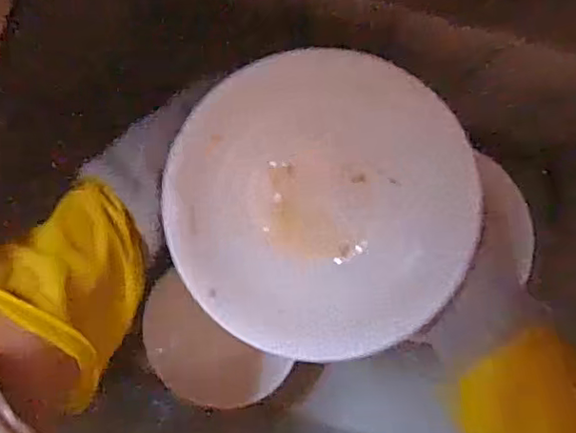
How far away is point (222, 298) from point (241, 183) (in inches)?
2.85

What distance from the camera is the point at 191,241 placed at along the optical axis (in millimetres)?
356

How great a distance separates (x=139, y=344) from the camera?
59.1cm

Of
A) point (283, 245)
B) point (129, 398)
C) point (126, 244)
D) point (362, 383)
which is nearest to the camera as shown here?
point (126, 244)

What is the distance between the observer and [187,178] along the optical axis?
1.168ft

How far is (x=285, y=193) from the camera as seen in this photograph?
37.6cm

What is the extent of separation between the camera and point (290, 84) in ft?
1.200

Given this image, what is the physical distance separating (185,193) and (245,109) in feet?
0.212

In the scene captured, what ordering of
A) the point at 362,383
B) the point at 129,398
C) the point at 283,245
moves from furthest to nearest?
the point at 362,383 → the point at 129,398 → the point at 283,245

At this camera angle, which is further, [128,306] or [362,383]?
[362,383]

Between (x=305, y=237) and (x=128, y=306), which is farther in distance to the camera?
(x=305, y=237)

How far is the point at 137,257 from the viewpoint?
34.4 cm

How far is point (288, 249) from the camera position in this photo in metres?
0.377

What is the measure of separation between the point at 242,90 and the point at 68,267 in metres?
0.152

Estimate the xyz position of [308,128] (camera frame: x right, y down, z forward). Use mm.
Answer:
(13, -55, 372)

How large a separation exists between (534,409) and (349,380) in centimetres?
31.3

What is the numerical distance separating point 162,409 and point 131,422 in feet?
0.112

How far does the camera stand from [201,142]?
0.358 metres

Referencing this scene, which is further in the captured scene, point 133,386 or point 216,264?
point 133,386

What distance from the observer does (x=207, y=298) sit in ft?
1.151

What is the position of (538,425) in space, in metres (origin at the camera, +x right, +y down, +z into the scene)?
(0.134, 0.112, 0.345)

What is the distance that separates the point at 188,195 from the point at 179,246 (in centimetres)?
3.1

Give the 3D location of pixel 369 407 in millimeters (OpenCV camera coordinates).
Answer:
(83, 196, 634)
